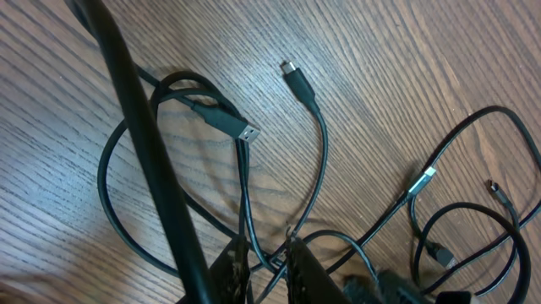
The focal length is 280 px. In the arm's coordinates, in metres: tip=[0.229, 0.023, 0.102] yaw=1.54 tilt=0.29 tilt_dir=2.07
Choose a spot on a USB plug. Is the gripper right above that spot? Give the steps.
USB plug: pixel (245, 133)
Going straight down, the gripper lands at: (231, 152)
Offset right in the picture ≈ 0.010 m
Offset up in the picture ≈ 0.014 m
Picture right, in the arm's axes = (cos(yaw), sin(yaw)) = (cos(1.54), sin(1.54)) = (0.031, 1.000)
Picture up, in the arm's axes = (-sin(yaw), cos(yaw)) = (-1.000, 0.031)
Move = offset right * picture right + offset up * picture up = 0.010 * (0.031, 1.000) + 0.014 * (-1.000, 0.031) = (-0.014, 0.010) m
Goal = tip + move = (0.229, 0.023) + (-0.014, 0.010) = (0.215, 0.033) m
Length of the move = sqrt((-0.014)^2 + 0.010^2) = 0.017 m
Lined up (within 0.02 m)? 0.017 < 0.02, so yes
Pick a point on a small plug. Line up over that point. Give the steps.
Small plug: pixel (291, 69)
Going straight down, the gripper lands at: (231, 152)
Offset right in the picture ≈ 0.042 m
Offset up in the picture ≈ 0.057 m
Picture right, in the arm's axes = (cos(yaw), sin(yaw)) = (cos(1.54), sin(1.54)) = (0.031, 1.000)
Picture up, in the arm's axes = (-sin(yaw), cos(yaw)) = (-1.000, 0.031)
Move = offset right * picture right + offset up * picture up = 0.042 * (0.031, 1.000) + 0.057 * (-1.000, 0.031) = (-0.056, 0.044) m
Goal = tip + move = (0.229, 0.023) + (-0.056, 0.044) = (0.173, 0.067) m
Length of the move = sqrt((-0.056)^2 + 0.044^2) = 0.071 m
Lined up before the move (within 0.02 m)? 0.071 >= 0.02, so no
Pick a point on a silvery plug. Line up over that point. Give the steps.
Silvery plug: pixel (423, 179)
Going straight down, the gripper lands at: (231, 152)
Offset right in the picture ≈ 0.172 m
Offset up in the picture ≈ -0.038 m
Picture right, in the arm's axes = (cos(yaw), sin(yaw)) = (cos(1.54), sin(1.54)) = (0.031, 1.000)
Picture up, in the arm's axes = (-sin(yaw), cos(yaw)) = (-1.000, 0.031)
Move = offset right * picture right + offset up * picture up = 0.172 * (0.031, 1.000) + (-0.038) * (-1.000, 0.031) = (0.043, 0.171) m
Goal = tip + move = (0.229, 0.023) + (0.043, 0.171) = (0.272, 0.194) m
Length of the move = sqrt(0.043^2 + 0.171^2) = 0.176 m
Lined up before the move (within 0.02 m)? 0.176 >= 0.02, so no
